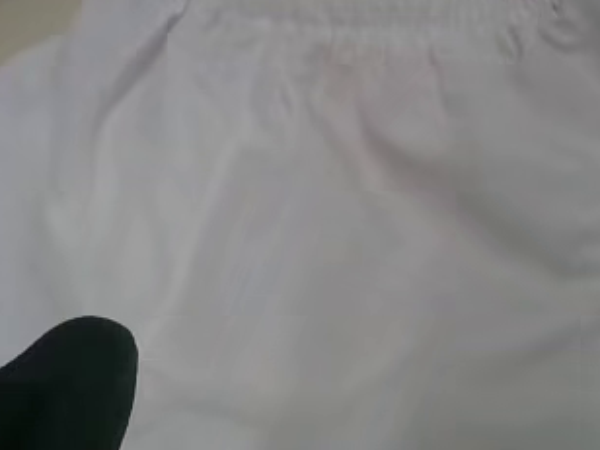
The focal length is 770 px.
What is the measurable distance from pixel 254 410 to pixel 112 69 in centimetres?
16.2

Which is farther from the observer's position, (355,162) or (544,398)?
(355,162)

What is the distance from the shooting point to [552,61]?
0.259 meters

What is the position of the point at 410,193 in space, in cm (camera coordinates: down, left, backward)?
(-1.0, -3.5, -24.5)

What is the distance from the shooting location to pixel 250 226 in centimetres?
25.3

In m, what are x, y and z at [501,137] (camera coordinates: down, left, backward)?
(-0.028, -0.064, -0.247)

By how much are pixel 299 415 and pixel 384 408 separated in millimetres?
24

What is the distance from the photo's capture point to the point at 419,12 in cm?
28.5

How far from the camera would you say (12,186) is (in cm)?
30.4

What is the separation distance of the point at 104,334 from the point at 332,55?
20.6 cm

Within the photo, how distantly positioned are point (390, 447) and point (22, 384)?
0.139 meters

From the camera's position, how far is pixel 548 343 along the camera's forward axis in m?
0.204

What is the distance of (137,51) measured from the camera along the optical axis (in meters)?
0.315

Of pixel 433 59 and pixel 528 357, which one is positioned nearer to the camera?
pixel 528 357

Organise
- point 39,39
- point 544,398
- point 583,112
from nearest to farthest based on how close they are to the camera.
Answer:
point 544,398 → point 583,112 → point 39,39

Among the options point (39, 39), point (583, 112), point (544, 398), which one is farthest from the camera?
point (39, 39)

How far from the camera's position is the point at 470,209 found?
0.236 m

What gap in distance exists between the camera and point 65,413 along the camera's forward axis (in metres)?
0.077

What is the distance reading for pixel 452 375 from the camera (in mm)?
207

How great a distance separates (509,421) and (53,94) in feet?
0.746

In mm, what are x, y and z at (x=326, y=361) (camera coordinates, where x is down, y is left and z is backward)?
(39, -8, -220)

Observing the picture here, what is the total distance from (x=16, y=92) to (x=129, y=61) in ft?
0.191
